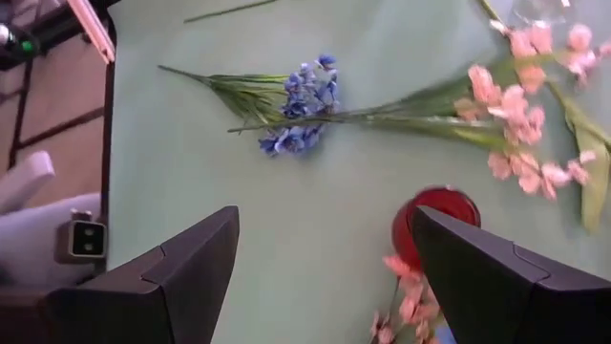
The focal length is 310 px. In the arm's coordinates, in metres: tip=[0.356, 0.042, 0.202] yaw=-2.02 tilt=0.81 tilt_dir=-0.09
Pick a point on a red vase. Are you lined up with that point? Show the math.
Red vase: pixel (446, 200)
Where the gripper would land if it went straight down: (392, 267)
Error right in the picture ≈ 0.045 m
Error up in the picture ≈ 0.033 m
Picture right, in the arm's axes = (cos(yaw), sin(yaw)) = (cos(-2.02), sin(-2.02)) = (-0.434, -0.901)
Picture up, in the arm's axes = (-sin(yaw), cos(yaw)) = (0.901, -0.434)
Move = error right × picture right + error up × picture up = 0.045 × (-0.434, -0.901) + 0.033 × (0.901, -0.434) = (0.010, -0.055) m
Goal = tip + move = (0.356, 0.042) + (0.010, -0.055) = (0.366, -0.013) m
Length of the move = √(0.010² + (-0.055)²) = 0.056 m
Lined up (within 0.02 m)? 0.056 ≥ 0.02, so no
